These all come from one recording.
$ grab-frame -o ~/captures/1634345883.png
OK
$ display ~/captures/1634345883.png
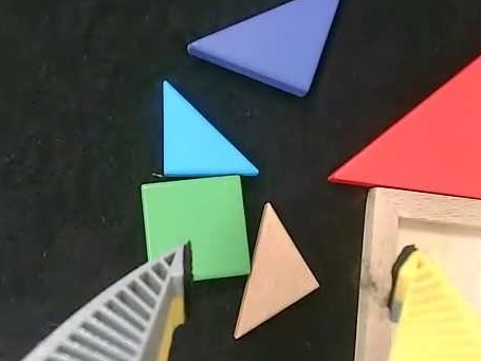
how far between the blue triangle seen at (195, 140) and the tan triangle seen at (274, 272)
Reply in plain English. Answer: Measured in 3D, the distance from the blue triangle seen at (195, 140) to the tan triangle seen at (274, 272) is 5.4 centimetres.
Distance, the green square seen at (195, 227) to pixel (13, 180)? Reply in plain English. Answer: The straight-line distance between the green square seen at (195, 227) and pixel (13, 180) is 6.7 centimetres.
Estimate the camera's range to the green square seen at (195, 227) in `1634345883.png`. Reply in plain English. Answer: The green square seen at (195, 227) in `1634345883.png` sits 16.5 centimetres from the camera.
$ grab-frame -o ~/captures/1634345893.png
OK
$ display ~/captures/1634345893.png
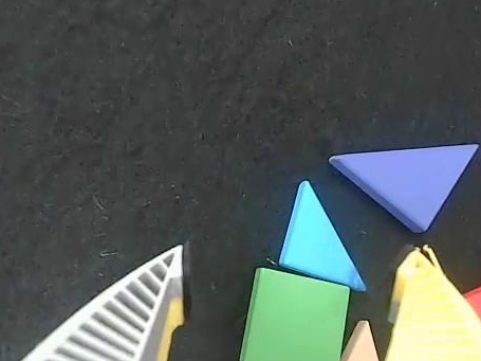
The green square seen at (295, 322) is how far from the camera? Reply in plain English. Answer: Relative to the camera, the green square seen at (295, 322) sits at a depth of 17.4 centimetres.
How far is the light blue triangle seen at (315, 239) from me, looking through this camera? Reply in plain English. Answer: In this image, the depth of the light blue triangle seen at (315, 239) is roughly 18.4 centimetres.
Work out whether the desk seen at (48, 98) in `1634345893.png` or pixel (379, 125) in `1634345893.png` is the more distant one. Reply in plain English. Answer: Given the desk seen at (48, 98) in `1634345893.png` and pixel (379, 125) in `1634345893.png`, the farther one from the lens is pixel (379, 125) in `1634345893.png`.
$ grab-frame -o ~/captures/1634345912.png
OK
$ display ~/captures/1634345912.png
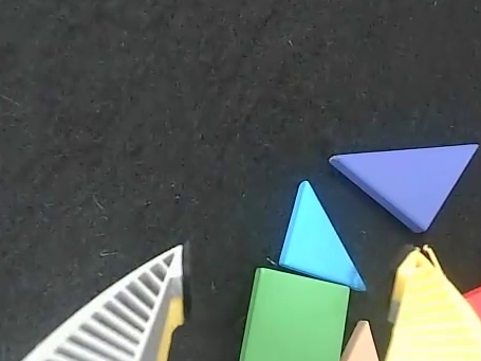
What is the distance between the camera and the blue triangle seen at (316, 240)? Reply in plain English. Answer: Relative to the camera, the blue triangle seen at (316, 240) sits at a depth of 18.4 centimetres.
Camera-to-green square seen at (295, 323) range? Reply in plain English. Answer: The distance from the camera to the green square seen at (295, 323) comes out to 17.4 centimetres.
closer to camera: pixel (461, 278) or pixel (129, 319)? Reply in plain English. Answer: Between pixel (461, 278) and pixel (129, 319), the one more in the foreground is pixel (129, 319).
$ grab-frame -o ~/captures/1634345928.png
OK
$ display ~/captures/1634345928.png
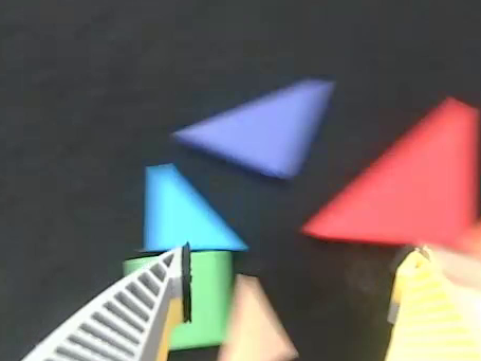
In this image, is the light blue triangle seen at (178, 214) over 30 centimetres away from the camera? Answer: no
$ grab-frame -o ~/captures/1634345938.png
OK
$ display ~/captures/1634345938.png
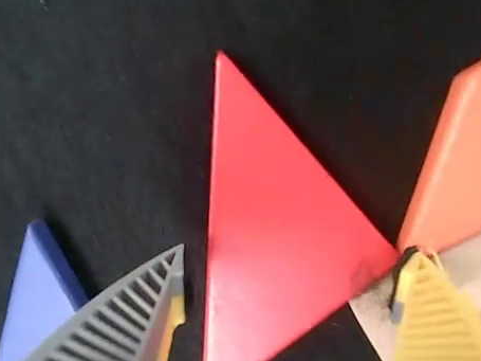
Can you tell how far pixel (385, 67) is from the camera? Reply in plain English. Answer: The z-distance from the camera to pixel (385, 67) is 11.3 centimetres.
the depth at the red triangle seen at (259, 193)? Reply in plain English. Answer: The range from the camera to the red triangle seen at (259, 193) is 11.9 centimetres.
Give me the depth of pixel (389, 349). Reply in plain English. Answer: Measured from the camera, pixel (389, 349) is 12.8 centimetres away.
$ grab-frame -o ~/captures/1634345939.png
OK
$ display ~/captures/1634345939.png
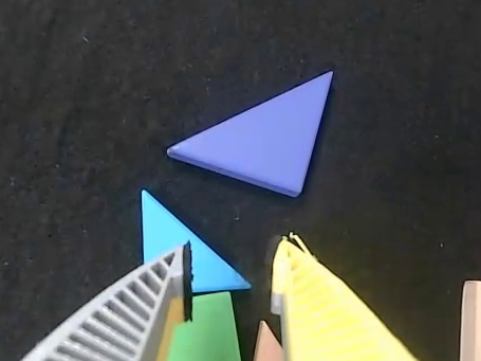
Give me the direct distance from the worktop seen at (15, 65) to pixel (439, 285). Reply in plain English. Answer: The distance from the worktop seen at (15, 65) to pixel (439, 285) is 16.7 centimetres.
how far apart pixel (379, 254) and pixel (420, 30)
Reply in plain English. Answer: A string stretched from pixel (379, 254) to pixel (420, 30) would measure 9.0 centimetres.
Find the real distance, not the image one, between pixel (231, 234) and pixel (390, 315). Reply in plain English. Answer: The 3D distance between pixel (231, 234) and pixel (390, 315) comes to 6.0 centimetres.
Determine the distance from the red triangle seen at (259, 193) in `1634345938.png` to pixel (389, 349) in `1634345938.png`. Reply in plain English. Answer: Taking depth into account, the red triangle seen at (259, 193) in `1634345938.png` and pixel (389, 349) in `1634345938.png` are 5.4 centimetres apart.
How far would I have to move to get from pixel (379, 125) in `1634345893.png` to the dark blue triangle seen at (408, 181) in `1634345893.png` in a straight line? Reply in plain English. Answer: Going straight from pixel (379, 125) in `1634345893.png` to the dark blue triangle seen at (408, 181) in `1634345893.png` covers 2.8 centimetres.
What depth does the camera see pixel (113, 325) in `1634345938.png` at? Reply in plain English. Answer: Pixel (113, 325) in `1634345938.png` sits 9.8 centimetres from the camera.
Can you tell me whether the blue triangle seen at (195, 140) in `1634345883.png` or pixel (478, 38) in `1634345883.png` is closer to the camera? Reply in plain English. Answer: Between the blue triangle seen at (195, 140) in `1634345883.png` and pixel (478, 38) in `1634345883.png`, the lens is nearest to the blue triangle seen at (195, 140) in `1634345883.png`.
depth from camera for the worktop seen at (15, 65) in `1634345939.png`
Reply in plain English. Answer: Seen from the camera, the worktop seen at (15, 65) in `1634345939.png` lies at a depth of 16.8 centimetres.
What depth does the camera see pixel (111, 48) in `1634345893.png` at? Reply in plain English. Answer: Measured from the camera, pixel (111, 48) in `1634345893.png` is 18.9 centimetres away.
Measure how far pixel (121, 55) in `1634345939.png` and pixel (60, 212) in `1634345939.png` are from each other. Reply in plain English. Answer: Pixel (121, 55) in `1634345939.png` and pixel (60, 212) in `1634345939.png` sit about 6.1 centimetres from each other.
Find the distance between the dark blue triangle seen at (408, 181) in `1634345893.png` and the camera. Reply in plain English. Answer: The camera sees the dark blue triangle seen at (408, 181) in `1634345893.png` at a depth of 19.9 centimetres.
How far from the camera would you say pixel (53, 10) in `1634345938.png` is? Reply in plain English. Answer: Measured from the camera, pixel (53, 10) in `1634345938.png` is 11.4 centimetres away.
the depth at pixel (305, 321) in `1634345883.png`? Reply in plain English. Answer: The distance between the lens and pixel (305, 321) in `1634345883.png` is 17.6 centimetres.
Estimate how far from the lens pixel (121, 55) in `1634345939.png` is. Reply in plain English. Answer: Looking through the camera, pixel (121, 55) in `1634345939.png` is about 17.5 centimetres away.
